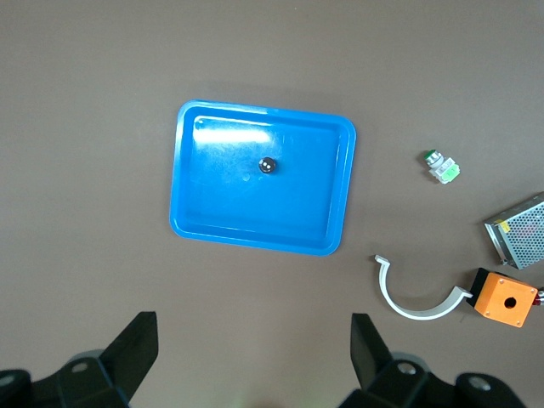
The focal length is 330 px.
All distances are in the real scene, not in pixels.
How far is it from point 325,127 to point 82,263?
573 millimetres

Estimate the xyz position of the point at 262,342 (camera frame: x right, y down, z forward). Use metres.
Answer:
(-0.026, 0.286, 0.694)

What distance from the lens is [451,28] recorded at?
1.935 feet

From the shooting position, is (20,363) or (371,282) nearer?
(371,282)

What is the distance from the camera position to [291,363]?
0.70 meters

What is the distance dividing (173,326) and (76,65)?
563 mm

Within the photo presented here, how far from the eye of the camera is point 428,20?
0.59 m

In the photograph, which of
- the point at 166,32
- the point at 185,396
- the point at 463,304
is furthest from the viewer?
the point at 185,396

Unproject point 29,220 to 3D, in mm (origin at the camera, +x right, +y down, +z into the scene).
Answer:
(-515, 27, 685)

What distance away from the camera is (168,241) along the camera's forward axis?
0.68 meters

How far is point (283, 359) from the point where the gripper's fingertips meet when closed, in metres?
0.59

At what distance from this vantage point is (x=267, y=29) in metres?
0.61

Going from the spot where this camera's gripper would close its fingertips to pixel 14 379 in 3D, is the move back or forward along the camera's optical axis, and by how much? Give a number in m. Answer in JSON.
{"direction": "back", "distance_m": 0.067}

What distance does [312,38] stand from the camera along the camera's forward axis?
1.988ft

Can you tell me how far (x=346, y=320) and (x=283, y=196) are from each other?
287 mm

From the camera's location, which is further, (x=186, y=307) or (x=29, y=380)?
(x=186, y=307)

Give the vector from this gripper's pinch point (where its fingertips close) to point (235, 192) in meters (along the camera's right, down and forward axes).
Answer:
(-0.067, -0.092, 0.490)

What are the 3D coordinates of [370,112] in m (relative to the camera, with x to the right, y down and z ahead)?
(0.180, -0.179, 0.619)

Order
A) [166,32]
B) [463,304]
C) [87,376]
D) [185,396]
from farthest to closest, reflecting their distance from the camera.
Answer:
1. [185,396]
2. [463,304]
3. [166,32]
4. [87,376]

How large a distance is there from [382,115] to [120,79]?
20.06 inches

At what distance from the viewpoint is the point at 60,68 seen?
63.8 centimetres

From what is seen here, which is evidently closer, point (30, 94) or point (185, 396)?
point (30, 94)

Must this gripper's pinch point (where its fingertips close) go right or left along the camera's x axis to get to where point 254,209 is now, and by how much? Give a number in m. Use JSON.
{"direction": "left", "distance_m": 0.030}

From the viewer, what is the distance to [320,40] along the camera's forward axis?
1.987ft

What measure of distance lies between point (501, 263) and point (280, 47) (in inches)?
23.44

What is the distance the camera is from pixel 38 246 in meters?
0.69

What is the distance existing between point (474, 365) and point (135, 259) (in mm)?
737
